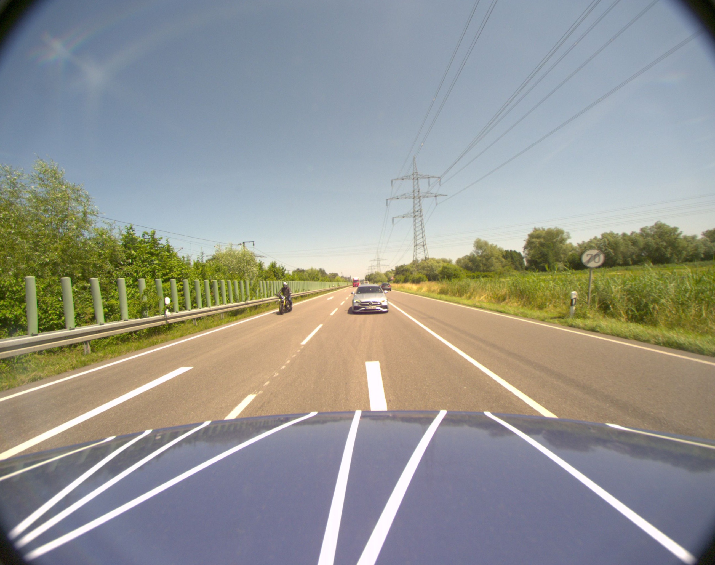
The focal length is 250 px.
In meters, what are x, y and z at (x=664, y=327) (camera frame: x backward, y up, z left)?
(-7.37, -1.23, -8.98)

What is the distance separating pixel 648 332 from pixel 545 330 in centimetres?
257

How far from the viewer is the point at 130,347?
7473 millimetres

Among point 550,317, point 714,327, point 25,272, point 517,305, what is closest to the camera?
point 714,327

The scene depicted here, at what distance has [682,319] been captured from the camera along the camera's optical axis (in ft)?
22.5

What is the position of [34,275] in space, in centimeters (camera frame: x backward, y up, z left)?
(-809, 32, 1044)

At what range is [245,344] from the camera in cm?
738

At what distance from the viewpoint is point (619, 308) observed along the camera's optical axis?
9.21 m

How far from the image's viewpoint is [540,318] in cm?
951

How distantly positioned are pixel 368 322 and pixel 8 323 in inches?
397

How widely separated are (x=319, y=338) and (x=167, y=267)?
8.57m

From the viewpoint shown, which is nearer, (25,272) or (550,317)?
(25,272)

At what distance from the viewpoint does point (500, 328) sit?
8472 millimetres

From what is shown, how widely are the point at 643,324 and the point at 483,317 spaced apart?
4803mm

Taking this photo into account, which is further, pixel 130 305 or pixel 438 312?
pixel 438 312

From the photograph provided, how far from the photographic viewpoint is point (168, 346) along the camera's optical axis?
7376mm

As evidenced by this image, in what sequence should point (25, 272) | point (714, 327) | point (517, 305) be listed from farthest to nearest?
point (517, 305) → point (25, 272) → point (714, 327)

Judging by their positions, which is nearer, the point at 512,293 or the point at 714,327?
the point at 714,327

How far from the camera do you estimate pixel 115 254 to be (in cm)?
941

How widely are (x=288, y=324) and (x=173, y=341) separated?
3976 millimetres

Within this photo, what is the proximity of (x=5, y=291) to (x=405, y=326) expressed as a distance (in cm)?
1128

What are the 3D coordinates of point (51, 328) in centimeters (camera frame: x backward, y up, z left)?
(-679, -117, 833)

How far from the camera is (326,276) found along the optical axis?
67056 mm
